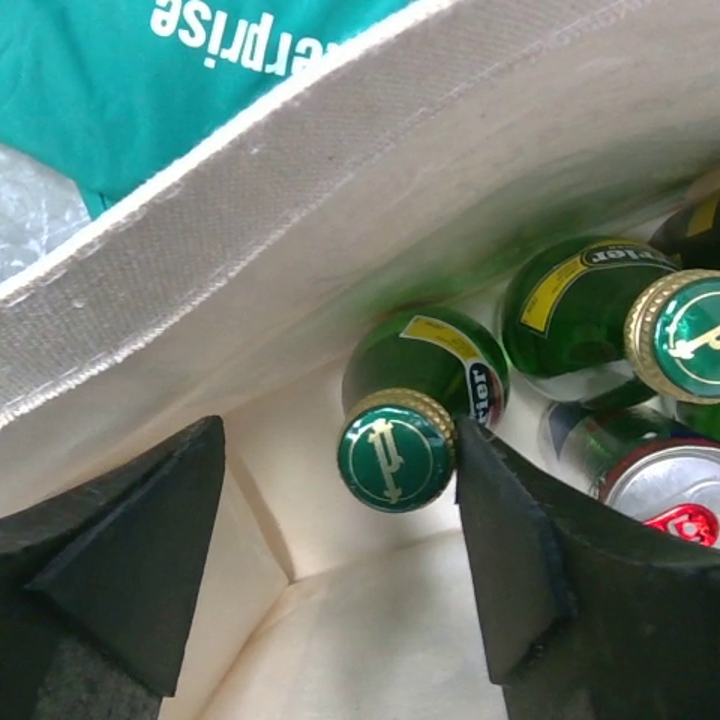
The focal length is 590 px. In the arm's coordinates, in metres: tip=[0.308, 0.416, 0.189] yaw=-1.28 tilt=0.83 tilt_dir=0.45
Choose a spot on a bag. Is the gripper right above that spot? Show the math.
Bag: at (477, 131)
Where the gripper would land: (336, 429)
Gap right in the picture ≈ 0.034 m
Gap up in the picture ≈ 0.058 m
Picture right, in the arm's axes = (cos(yaw), sin(yaw)) = (cos(-1.28), sin(-1.28)) = (0.287, -0.958)
Picture up, in the arm's axes = (-sin(yaw), cos(yaw)) = (0.958, 0.287)
Move = gap right * picture right + gap up * picture up = 0.034 * (0.287, -0.958) + 0.058 * (0.958, 0.287) = (0.065, -0.016) m
Goal = tip + move = (0.308, 0.416) + (0.065, -0.016) = (0.373, 0.400) m
Distance to move = sqrt(0.065^2 + (-0.016)^2) = 0.067 m
Lined up (within 0.02 m)? 0.067 >= 0.02, so no
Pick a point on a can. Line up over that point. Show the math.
Can: at (651, 468)
Where the gripper would land: (336, 429)
Gap right in the picture ≈ 0.087 m
Gap up in the picture ≈ -0.018 m
Picture right, in the arm's axes = (cos(yaw), sin(yaw)) = (cos(-1.28), sin(-1.28)) = (0.287, -0.958)
Picture up, in the arm's axes = (-sin(yaw), cos(yaw)) = (0.958, 0.287)
Move = gap right * picture right + gap up * picture up = 0.087 * (0.287, -0.958) + (-0.018) * (0.958, 0.287) = (0.008, -0.089) m
Goal = tip + move = (0.308, 0.416) + (0.008, -0.089) = (0.316, 0.327) m
Distance to move = sqrt(0.008^2 + (-0.089)^2) = 0.089 m
Lined up before moving (within 0.02 m)? 0.089 >= 0.02, so no
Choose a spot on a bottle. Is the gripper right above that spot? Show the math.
Bottle: at (608, 326)
Where the gripper would land: (336, 429)
Gap right in the picture ≈ 0.070 m
Gap up in the picture ≈ 0.026 m
Picture right, in the arm's axes = (cos(yaw), sin(yaw)) = (cos(-1.28), sin(-1.28)) = (0.287, -0.958)
Picture up, in the arm's axes = (-sin(yaw), cos(yaw)) = (0.958, 0.287)
Move = gap right * picture right + gap up * picture up = 0.070 * (0.287, -0.958) + 0.026 * (0.958, 0.287) = (0.045, -0.060) m
Goal = tip + move = (0.308, 0.416) + (0.045, -0.060) = (0.353, 0.356) m
Distance to move = sqrt(0.045^2 + (-0.060)^2) = 0.075 m
Lined up (within 0.02 m)? 0.075 >= 0.02, so no
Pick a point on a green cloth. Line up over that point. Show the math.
Green cloth: at (104, 89)
Where the gripper would land: (336, 429)
Gap right in the picture ≈ -0.142 m
Gap up in the picture ≈ 0.140 m
Picture right, in the arm's axes = (cos(yaw), sin(yaw)) = (cos(-1.28), sin(-1.28)) = (0.287, -0.958)
Picture up, in the arm's axes = (-sin(yaw), cos(yaw)) = (0.958, 0.287)
Move = gap right * picture right + gap up * picture up = -0.142 * (0.287, -0.958) + 0.140 * (0.958, 0.287) = (0.093, 0.176) m
Goal = tip + move = (0.308, 0.416) + (0.093, 0.176) = (0.401, 0.592) m
Distance to move = sqrt(0.093^2 + 0.176^2) = 0.199 m
Lined up before moving (within 0.02 m)? 0.199 >= 0.02, so no
